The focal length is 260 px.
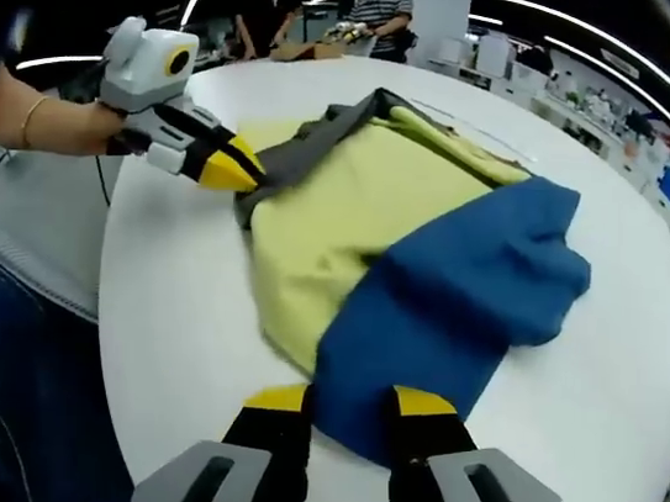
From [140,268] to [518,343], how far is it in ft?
0.882

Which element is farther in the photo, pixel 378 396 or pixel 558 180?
pixel 558 180

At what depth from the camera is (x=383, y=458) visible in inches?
3.53

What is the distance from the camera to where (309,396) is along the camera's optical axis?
3.85 inches

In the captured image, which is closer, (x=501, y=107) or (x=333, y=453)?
(x=333, y=453)

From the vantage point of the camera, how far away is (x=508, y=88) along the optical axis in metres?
1.522

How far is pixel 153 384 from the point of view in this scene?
10.9 centimetres

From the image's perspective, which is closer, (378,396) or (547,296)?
(378,396)

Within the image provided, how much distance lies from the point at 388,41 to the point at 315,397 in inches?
70.64

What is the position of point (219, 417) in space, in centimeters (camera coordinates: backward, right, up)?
(-10.2, -5.9, -8.2)

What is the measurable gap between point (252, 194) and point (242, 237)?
1.64 inches

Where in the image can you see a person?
(20,271)

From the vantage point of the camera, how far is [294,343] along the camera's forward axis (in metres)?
0.129

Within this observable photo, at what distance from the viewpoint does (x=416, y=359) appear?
119mm

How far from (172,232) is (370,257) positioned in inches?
6.49

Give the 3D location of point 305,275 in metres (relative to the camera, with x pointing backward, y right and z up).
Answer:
(-0.145, -0.017, -0.014)

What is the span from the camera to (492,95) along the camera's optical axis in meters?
0.730

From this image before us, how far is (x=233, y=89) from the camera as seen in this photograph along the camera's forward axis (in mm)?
579
